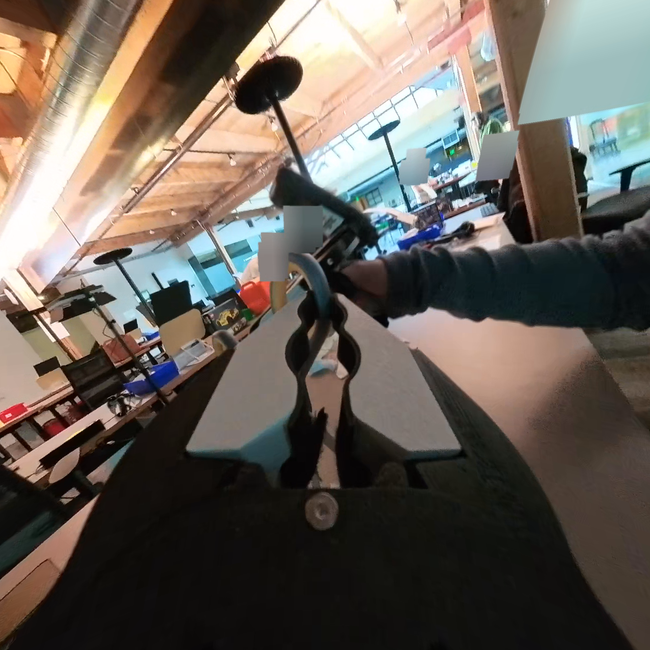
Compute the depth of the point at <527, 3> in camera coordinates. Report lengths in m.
1.11 m
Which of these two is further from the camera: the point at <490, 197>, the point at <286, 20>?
the point at <490, 197>
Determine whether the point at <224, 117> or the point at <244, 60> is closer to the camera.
the point at <244, 60>
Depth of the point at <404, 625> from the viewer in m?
0.04 m
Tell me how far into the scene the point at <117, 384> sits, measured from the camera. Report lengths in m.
3.46 m
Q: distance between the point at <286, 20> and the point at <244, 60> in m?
0.60 m
